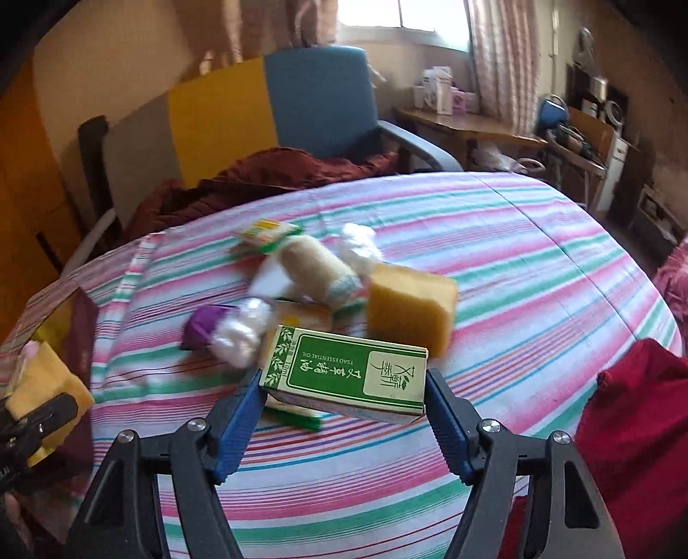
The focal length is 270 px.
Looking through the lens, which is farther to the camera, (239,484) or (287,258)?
(287,258)

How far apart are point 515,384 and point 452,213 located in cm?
27.1

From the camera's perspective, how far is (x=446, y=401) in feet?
0.276

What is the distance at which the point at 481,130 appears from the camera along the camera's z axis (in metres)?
0.692

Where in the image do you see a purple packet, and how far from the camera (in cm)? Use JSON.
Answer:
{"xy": [202, 325], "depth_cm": 21.2}

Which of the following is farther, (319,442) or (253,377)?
(319,442)

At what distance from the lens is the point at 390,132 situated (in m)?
0.757

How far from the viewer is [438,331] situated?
19.1 cm

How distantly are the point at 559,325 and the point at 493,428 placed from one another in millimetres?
235

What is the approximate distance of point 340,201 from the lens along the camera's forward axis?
0.399 m

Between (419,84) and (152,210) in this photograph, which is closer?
(152,210)

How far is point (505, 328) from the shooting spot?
8.61 inches

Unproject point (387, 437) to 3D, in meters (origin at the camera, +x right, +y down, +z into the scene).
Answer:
(0.032, 0.097, 0.169)

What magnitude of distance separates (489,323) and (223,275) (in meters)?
0.305

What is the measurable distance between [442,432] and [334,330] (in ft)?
0.546

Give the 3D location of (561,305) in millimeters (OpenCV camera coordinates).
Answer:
(251, 5, 226)

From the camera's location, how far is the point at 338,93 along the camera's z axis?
0.720m

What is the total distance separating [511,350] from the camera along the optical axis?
0.203 metres

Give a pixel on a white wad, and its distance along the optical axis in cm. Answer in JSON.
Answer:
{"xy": [241, 336], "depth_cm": 20.1}

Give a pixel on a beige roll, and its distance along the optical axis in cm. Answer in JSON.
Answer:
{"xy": [318, 267], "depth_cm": 22.1}
